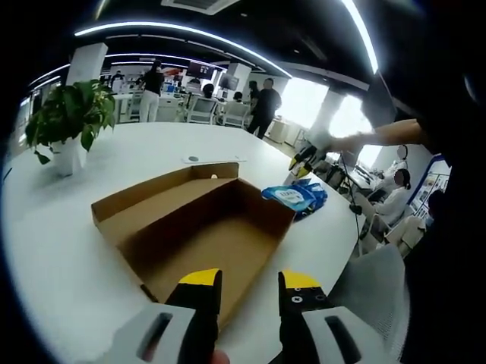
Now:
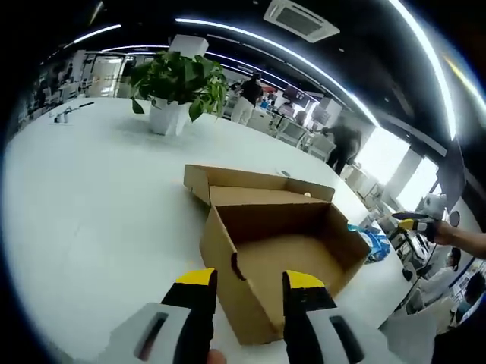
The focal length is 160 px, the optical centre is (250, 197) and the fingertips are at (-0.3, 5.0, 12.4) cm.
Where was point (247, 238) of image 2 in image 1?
[169, 250]
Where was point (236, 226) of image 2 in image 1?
[151, 244]
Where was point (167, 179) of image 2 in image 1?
[84, 222]
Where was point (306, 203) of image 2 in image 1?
[212, 190]
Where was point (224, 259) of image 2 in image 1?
[140, 290]
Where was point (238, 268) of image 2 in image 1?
[152, 295]
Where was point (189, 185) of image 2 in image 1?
[96, 224]
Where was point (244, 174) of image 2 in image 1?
[141, 186]
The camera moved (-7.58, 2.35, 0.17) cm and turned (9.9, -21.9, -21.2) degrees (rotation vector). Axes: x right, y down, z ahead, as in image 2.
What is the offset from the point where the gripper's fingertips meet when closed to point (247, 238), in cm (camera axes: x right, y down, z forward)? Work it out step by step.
Same point in image 1: (169, 250)
Lens distortion: too large to triangulate
Estimated depth ≈ 27.0 cm
Right of the camera = (x - centre x) · depth / focal length = (247 - 250) · 27.0 / 160 = -0.5 cm
Down from the camera = (y - centre y) · depth / focal length = (238 - 197) · 27.0 / 160 = 6.9 cm
Offset = (right, down, depth) - fingertips = (-0.5, 6.9, 27.0) - (-0.3, 5.0, 12.4) = (-0.2, 1.9, 14.6) cm
Between the fingers? no
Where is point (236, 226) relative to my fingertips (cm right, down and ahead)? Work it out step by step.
Same point in image 1: (151, 244)
Lens distortion: too large to triangulate
Estimated depth ≈ 23.3 cm
Right of the camera = (x - centre x) · depth / focal length = (236 - 250) · 23.3 / 160 = -2.0 cm
Down from the camera = (y - centre y) · depth / focal length = (226 - 197) · 23.3 / 160 = 4.2 cm
Offset = (right, down, depth) - fingertips = (-2.0, 4.2, 23.3) - (-0.3, 5.0, 12.4) = (-1.7, -0.8, 10.9) cm
Between the fingers? no
